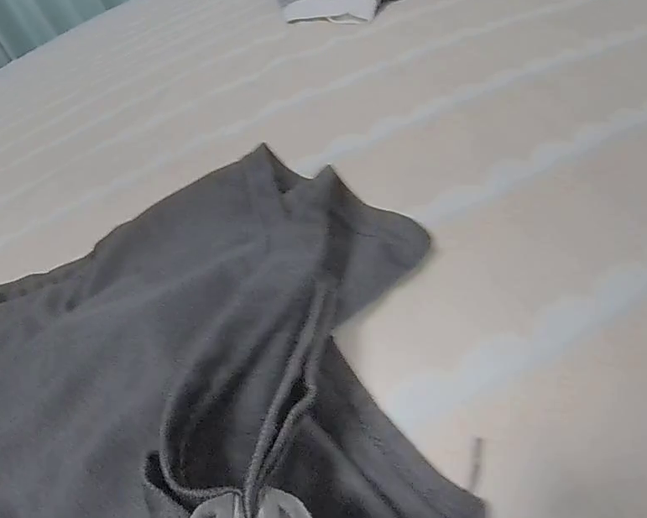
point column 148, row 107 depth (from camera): 37.0 centimetres
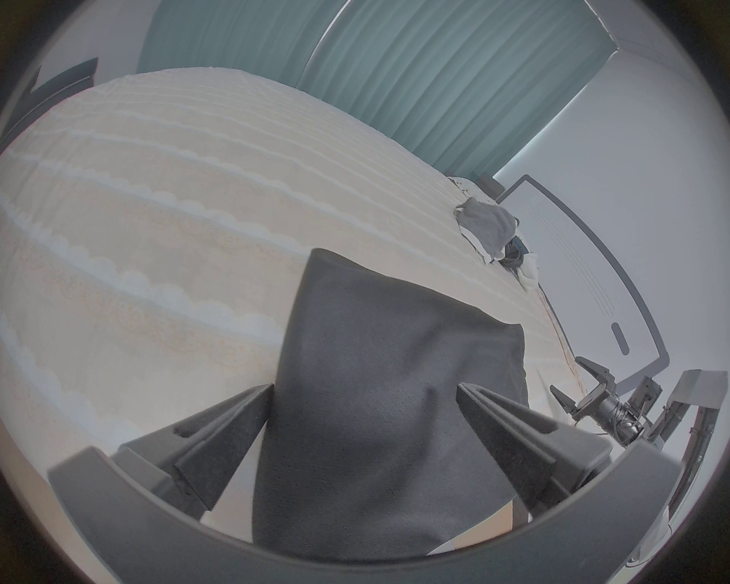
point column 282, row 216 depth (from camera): 16.4 centimetres
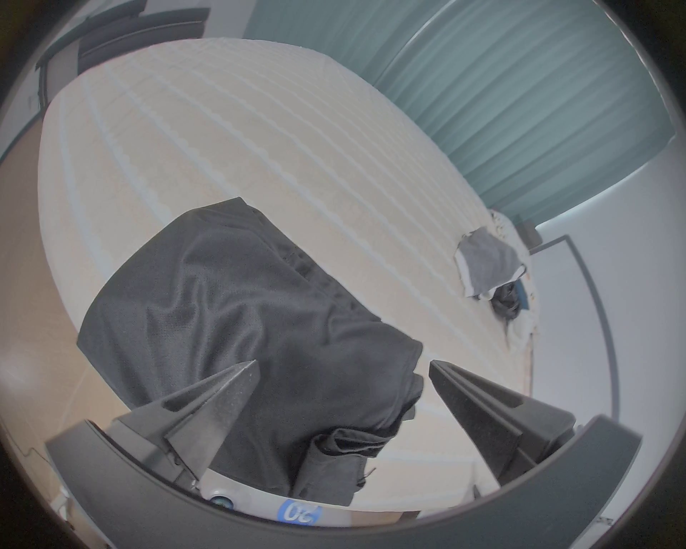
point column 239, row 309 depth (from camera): 14.3 centimetres
